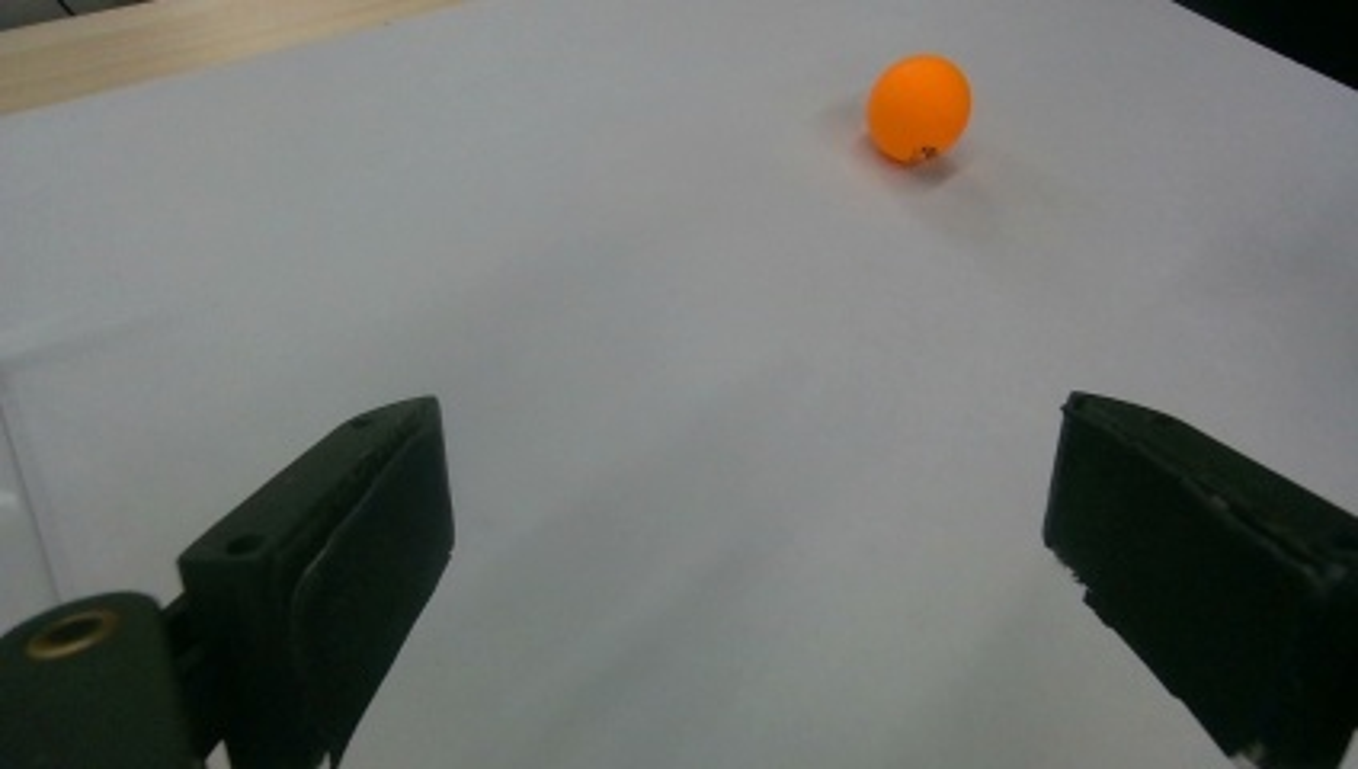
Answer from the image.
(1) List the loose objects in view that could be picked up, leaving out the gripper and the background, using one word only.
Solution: ball
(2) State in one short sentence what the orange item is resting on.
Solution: The orange item is on a plain, pale grey-white surface.
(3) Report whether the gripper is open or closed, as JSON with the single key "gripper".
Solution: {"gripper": "open"}
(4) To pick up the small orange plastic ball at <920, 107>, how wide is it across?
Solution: 4.0 cm
